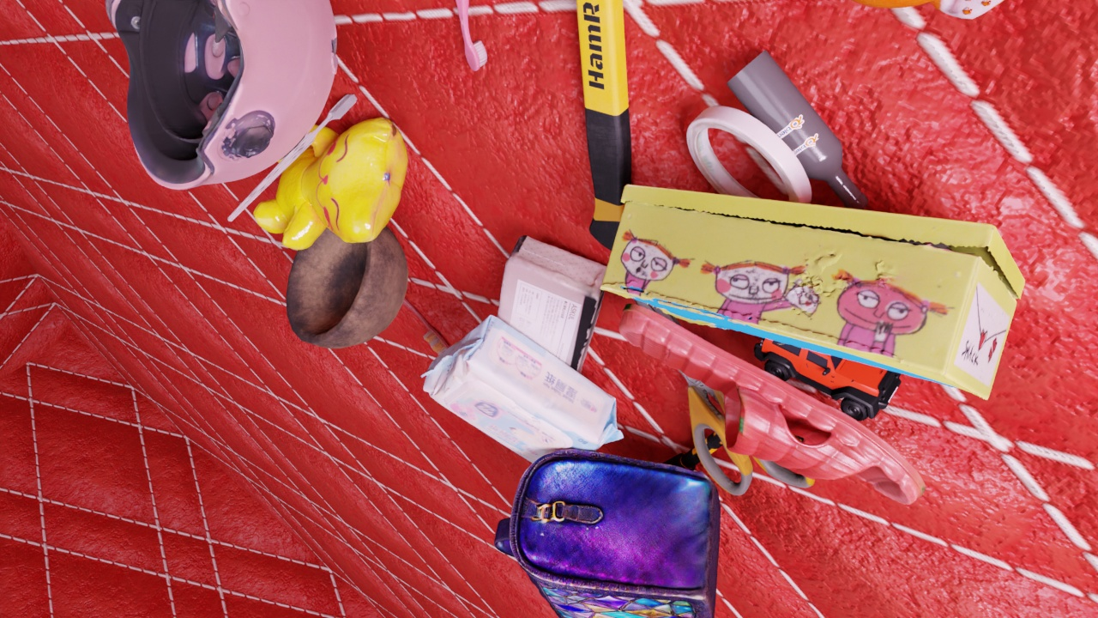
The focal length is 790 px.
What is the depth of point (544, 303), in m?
0.728
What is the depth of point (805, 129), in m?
0.467
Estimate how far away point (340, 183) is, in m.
0.774
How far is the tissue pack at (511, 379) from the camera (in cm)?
76.5
